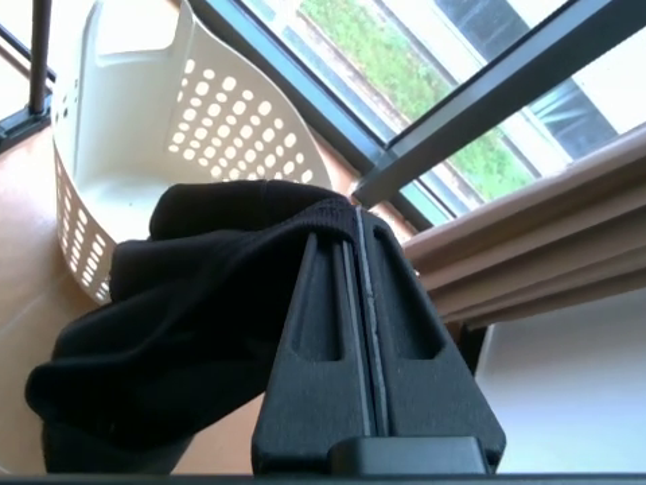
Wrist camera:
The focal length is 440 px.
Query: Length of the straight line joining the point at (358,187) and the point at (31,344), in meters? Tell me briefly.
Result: That's roughly 0.705 meters.
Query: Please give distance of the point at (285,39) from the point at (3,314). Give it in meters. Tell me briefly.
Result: Looks like 0.778 meters.
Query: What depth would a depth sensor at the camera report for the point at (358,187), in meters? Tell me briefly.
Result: I'd estimate 1.023 meters.
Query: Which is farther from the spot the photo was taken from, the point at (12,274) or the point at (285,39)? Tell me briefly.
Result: The point at (285,39) is farther.
